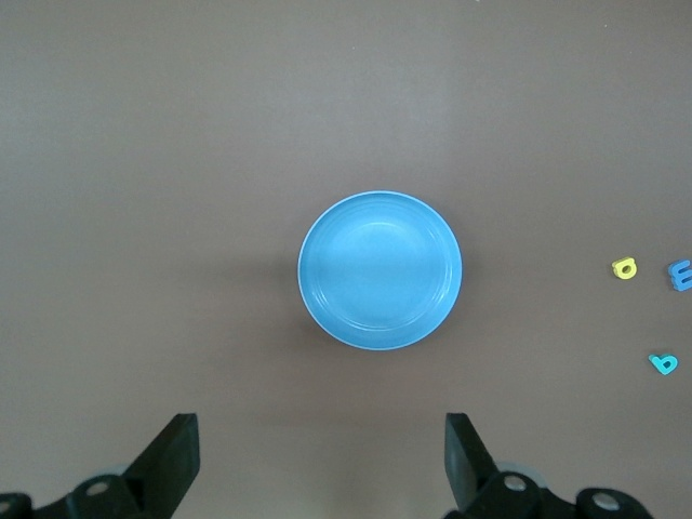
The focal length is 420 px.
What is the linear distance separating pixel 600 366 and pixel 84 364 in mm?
690

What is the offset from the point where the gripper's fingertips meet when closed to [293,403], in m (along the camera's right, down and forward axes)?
(-0.065, 0.127, 0.403)

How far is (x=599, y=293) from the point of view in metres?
0.530

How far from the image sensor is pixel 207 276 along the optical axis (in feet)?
1.750

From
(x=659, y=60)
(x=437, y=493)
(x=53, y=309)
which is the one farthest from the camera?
(x=437, y=493)

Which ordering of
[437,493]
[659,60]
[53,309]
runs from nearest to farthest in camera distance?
[659,60] < [53,309] < [437,493]

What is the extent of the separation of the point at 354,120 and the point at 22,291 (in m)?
0.481

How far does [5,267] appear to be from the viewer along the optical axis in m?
0.536

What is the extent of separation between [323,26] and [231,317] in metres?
0.367

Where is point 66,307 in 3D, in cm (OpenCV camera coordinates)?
(-37.2, 5.7, 54.6)

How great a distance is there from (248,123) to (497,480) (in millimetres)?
474

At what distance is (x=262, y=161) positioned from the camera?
50.4 cm

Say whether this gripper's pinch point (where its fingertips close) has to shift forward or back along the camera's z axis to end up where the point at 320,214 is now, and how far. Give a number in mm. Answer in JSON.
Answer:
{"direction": "forward", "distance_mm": 351}

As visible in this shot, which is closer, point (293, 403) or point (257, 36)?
point (257, 36)

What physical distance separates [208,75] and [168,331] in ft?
1.063

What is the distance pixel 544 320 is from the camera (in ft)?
1.766

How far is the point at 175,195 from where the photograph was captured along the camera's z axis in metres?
0.513

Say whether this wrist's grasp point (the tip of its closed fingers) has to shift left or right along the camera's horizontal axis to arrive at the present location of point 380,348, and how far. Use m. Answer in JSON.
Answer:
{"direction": "right", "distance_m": 0.048}

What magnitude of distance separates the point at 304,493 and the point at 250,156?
47.0cm

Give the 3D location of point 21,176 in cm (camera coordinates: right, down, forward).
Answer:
(-40.5, -10.8, 51.2)

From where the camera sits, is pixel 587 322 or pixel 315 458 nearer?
pixel 587 322

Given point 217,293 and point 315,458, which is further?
point 315,458

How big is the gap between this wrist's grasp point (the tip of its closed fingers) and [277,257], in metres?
0.378

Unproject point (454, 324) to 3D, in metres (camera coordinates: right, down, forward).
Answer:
(0.136, 0.078, 0.541)

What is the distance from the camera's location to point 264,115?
0.493 metres

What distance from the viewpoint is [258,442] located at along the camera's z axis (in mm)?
580

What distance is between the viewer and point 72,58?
1.586 ft
